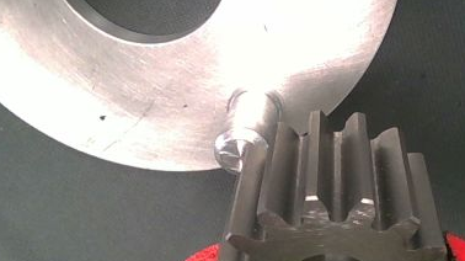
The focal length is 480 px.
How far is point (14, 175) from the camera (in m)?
0.175
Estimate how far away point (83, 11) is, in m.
0.137
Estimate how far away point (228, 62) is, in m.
0.138
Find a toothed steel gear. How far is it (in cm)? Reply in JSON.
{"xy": [331, 249], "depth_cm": 8.0}
